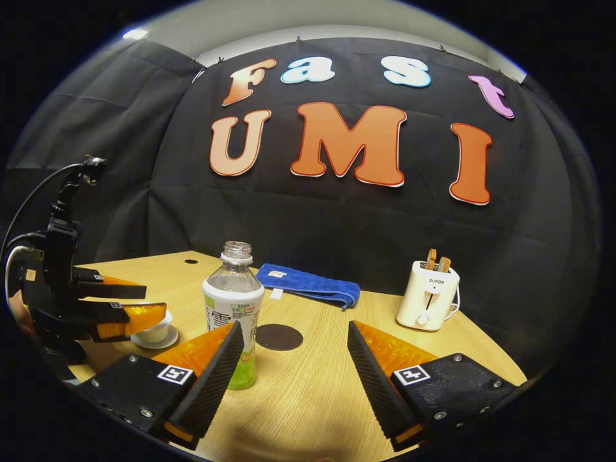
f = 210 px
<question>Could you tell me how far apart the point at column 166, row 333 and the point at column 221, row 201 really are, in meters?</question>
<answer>I'd say 0.608m.</answer>
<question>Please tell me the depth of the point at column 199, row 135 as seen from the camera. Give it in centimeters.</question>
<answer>Depth: 75.8cm.</answer>
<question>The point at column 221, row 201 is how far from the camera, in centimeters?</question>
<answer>Looks like 73.4cm.</answer>
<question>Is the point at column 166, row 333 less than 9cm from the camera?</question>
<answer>No</answer>
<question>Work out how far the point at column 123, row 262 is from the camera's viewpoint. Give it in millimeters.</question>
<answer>Somewhere near 495mm.</answer>
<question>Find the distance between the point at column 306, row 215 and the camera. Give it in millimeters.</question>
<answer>Approximately 630mm.</answer>
